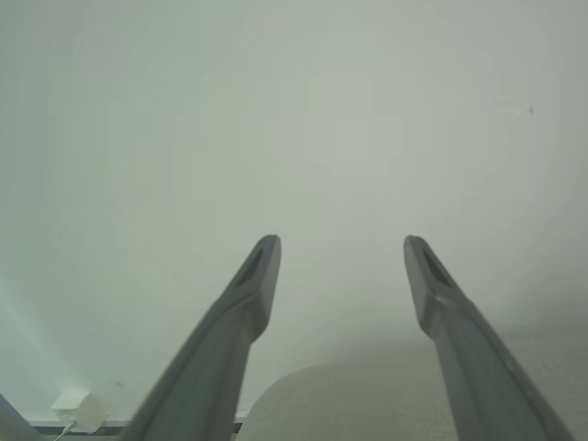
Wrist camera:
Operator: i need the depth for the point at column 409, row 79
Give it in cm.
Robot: 39.4cm
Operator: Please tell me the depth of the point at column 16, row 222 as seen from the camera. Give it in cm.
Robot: 60.5cm
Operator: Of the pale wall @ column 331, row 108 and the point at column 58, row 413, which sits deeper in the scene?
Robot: The point at column 58, row 413
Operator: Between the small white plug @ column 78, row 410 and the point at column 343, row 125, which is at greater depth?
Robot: The small white plug @ column 78, row 410
